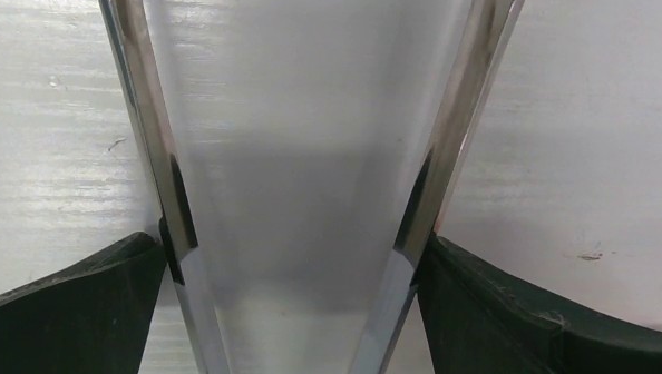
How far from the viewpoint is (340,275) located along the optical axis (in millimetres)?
158

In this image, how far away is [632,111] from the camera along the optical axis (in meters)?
0.15

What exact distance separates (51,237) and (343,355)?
0.10 metres

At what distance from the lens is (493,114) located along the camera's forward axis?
14.7cm

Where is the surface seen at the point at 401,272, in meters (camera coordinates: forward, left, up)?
(0.160, -0.023, -0.028)

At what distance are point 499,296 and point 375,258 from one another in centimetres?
6.4

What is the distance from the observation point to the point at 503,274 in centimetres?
11.1

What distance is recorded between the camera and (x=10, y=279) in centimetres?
14.4

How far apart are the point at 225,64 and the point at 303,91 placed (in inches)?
0.92

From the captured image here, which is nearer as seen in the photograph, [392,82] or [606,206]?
[392,82]

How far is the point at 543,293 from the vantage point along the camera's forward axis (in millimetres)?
100

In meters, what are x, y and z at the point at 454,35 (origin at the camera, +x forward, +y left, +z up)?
(0.138, -0.034, 0.043)

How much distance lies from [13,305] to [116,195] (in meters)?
0.06

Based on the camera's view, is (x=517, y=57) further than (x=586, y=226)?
No

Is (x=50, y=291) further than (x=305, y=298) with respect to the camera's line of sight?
No

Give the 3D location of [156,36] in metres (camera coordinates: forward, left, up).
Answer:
(0.128, 0.048, 0.041)

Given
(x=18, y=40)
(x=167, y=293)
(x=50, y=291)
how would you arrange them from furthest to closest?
(x=167, y=293)
(x=18, y=40)
(x=50, y=291)

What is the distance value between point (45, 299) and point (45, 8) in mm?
81

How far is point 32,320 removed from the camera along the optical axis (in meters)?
0.08

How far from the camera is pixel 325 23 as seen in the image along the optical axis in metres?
0.13

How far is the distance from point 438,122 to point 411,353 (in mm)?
82

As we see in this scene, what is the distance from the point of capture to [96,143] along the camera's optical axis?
13.5 cm

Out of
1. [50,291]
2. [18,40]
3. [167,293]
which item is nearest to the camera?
[50,291]
